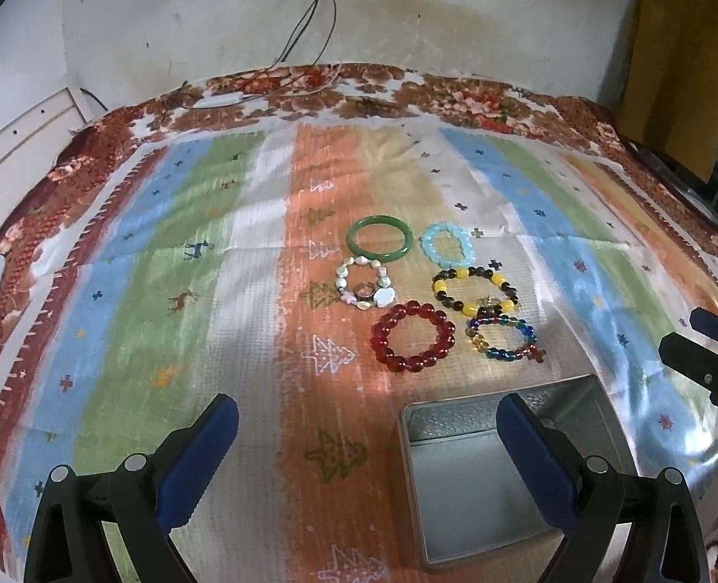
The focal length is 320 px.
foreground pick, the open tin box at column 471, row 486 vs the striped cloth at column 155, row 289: The open tin box.
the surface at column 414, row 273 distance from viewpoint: 32.4 cm.
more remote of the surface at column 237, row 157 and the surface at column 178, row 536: The surface at column 237, row 157.
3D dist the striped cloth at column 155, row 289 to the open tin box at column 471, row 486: 34.4 cm.
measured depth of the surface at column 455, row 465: 18.8 cm.
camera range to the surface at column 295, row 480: 17.8 cm.
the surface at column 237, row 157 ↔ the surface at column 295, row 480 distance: 51.9 cm.
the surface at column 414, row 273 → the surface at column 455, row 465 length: 19.4 cm.
